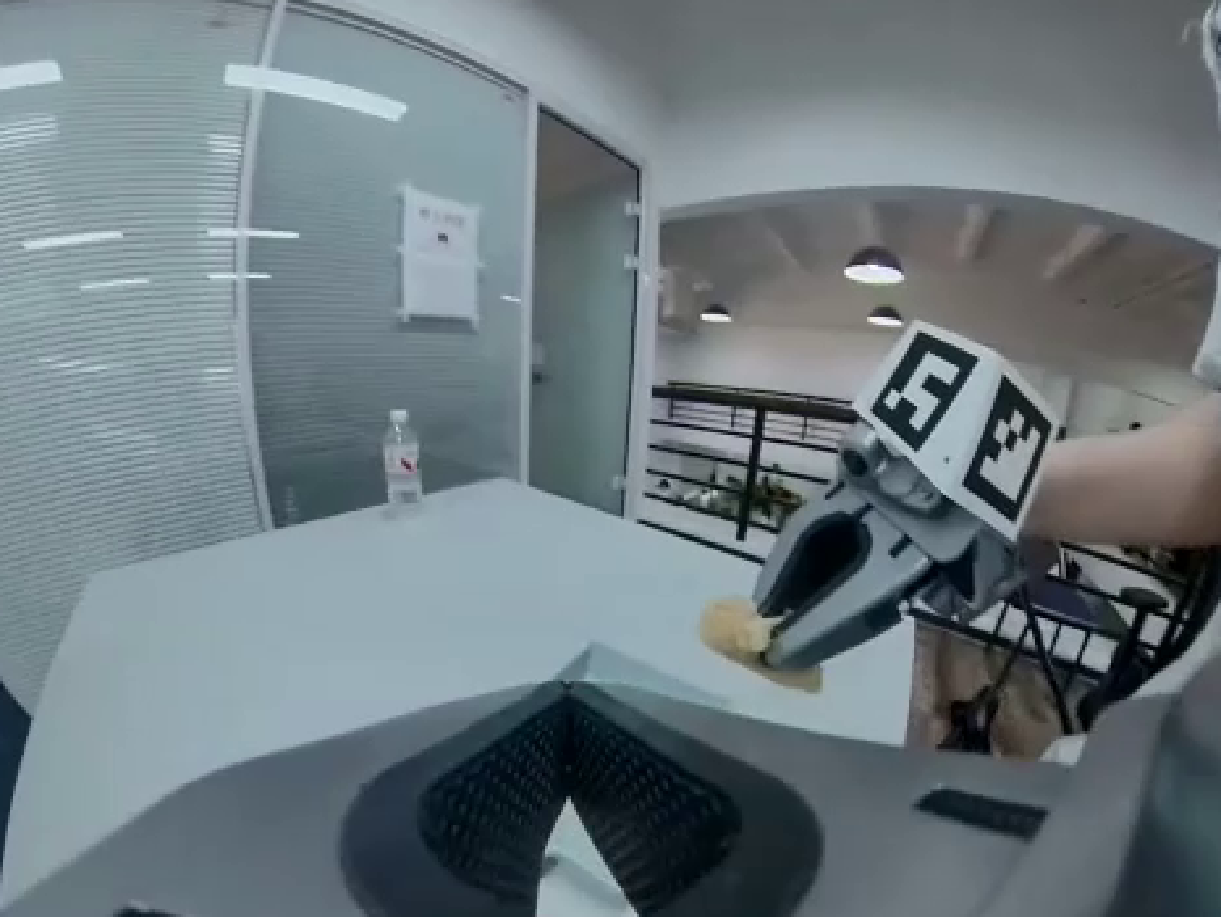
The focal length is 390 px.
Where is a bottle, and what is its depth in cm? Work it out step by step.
Pixel: (404, 457)
Endpoints: (397, 409), (406, 503)
Size in the image = √((406 − 397)² + (503 − 409)²) = 94 px
True size ≈ 18.2 cm
Distance = focal length × true size / size in the image = 390 × 18.2 / 94 = 75.5 cm
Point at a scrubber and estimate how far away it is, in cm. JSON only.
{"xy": [737, 635], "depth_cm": 19.1}
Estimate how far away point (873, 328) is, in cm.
228.9
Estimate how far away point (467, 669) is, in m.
0.38
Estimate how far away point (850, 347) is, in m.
2.43
